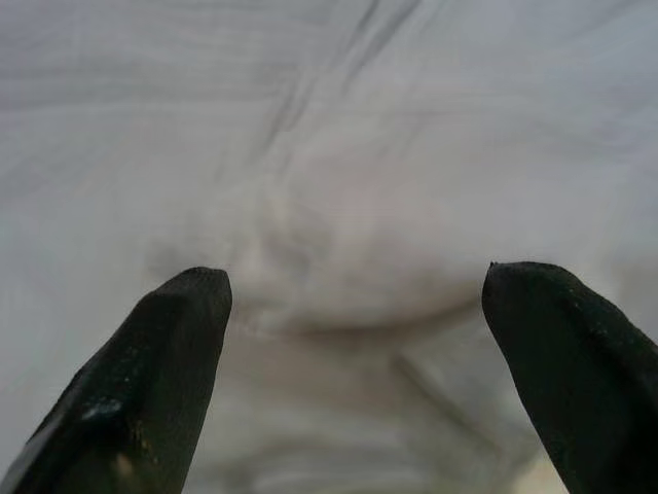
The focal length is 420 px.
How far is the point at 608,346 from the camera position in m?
0.06

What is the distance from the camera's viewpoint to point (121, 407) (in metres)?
0.06

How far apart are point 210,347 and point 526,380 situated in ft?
0.22

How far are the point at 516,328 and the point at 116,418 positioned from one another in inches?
3.03

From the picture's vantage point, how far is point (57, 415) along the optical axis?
5.7 centimetres

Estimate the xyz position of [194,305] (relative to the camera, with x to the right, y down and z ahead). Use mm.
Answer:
(-26, 11, 78)

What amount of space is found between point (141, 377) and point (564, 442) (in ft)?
0.23

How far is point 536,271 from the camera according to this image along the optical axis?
8.6 centimetres

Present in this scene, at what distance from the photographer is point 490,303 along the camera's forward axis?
0.10m

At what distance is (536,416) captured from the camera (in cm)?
8.1

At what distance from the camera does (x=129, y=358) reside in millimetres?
62

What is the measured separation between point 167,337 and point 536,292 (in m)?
0.07

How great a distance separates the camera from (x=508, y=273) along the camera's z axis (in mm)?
94

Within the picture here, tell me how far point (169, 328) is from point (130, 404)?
0.048ft

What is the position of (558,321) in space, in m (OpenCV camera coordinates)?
(0.040, 0.013, 0.073)

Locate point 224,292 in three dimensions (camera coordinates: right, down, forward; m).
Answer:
(-0.027, 0.012, 0.103)

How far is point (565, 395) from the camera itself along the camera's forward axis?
0.07 metres
